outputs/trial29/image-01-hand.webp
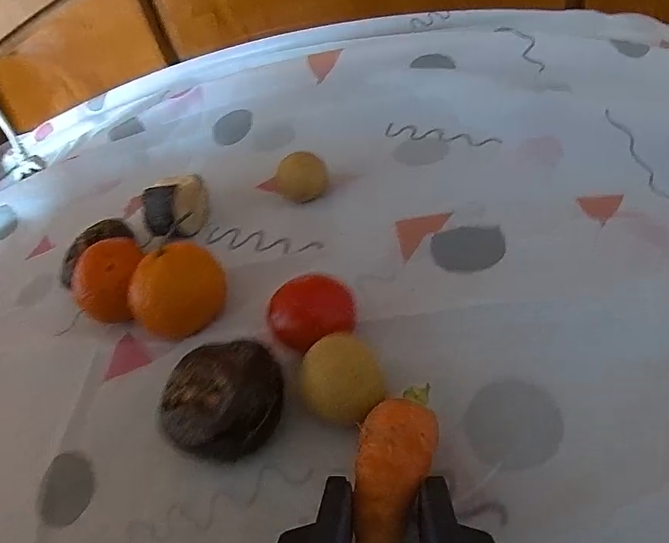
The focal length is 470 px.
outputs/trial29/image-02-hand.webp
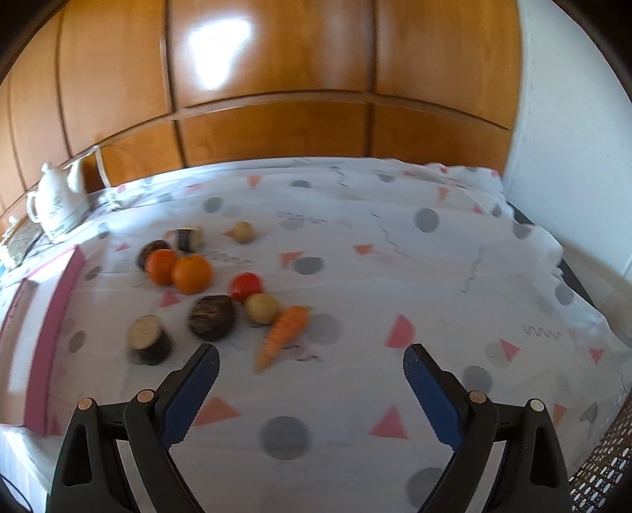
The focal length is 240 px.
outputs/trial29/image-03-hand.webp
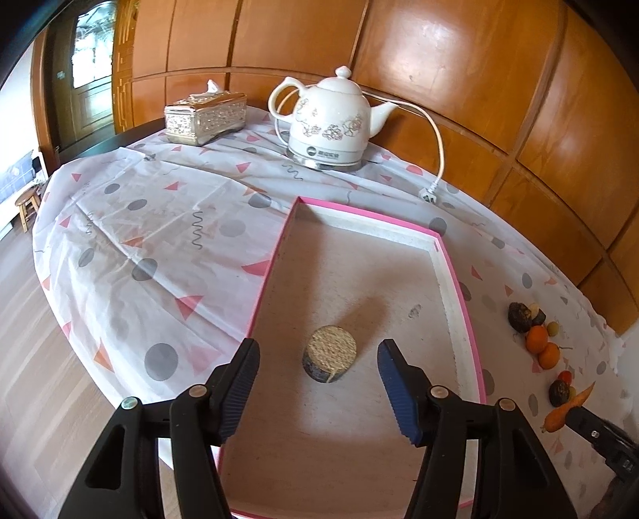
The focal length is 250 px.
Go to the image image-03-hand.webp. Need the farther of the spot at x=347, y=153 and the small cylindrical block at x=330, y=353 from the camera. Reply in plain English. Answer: Of the spot at x=347, y=153 and the small cylindrical block at x=330, y=353, the camera is farther from the spot at x=347, y=153.
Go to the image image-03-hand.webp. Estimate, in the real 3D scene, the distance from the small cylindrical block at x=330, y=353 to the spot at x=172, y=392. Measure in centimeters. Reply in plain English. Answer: The spot at x=172, y=392 lies at a distance from the small cylindrical block at x=330, y=353 of about 11.8cm.
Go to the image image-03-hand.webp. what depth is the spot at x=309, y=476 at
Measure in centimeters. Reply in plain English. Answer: The spot at x=309, y=476 is at a depth of 11.9cm.
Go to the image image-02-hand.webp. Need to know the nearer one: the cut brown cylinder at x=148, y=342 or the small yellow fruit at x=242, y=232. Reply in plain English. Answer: Of the cut brown cylinder at x=148, y=342 and the small yellow fruit at x=242, y=232, the camera is closer to the cut brown cylinder.
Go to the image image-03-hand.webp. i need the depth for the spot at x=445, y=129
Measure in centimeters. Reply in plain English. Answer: The camera is separated from the spot at x=445, y=129 by 37.8cm.
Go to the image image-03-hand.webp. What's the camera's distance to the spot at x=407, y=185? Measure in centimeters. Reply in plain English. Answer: The spot at x=407, y=185 sits 42.7cm from the camera.
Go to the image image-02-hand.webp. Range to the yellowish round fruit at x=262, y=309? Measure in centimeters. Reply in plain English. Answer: From where the picture was taken, the yellowish round fruit at x=262, y=309 is about 18.8cm away.
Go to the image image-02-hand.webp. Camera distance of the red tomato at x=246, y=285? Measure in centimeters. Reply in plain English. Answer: The camera sees the red tomato at x=246, y=285 at a depth of 20.4cm.
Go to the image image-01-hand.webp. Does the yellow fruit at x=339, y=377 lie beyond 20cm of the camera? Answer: No.
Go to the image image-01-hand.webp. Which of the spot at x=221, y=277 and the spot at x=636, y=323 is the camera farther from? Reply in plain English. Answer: Comparing the spot at x=221, y=277 with the spot at x=636, y=323, the object at greater depth is the spot at x=221, y=277.
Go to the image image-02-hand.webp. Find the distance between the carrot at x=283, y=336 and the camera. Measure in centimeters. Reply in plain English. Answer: Looking through the camera, the carrot at x=283, y=336 is about 17.4cm away.
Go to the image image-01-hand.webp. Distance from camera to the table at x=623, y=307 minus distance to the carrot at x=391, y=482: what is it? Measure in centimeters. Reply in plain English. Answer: The additional distance from the camera to the table at x=623, y=307, beyond the carrot at x=391, y=482, is 3.7cm.
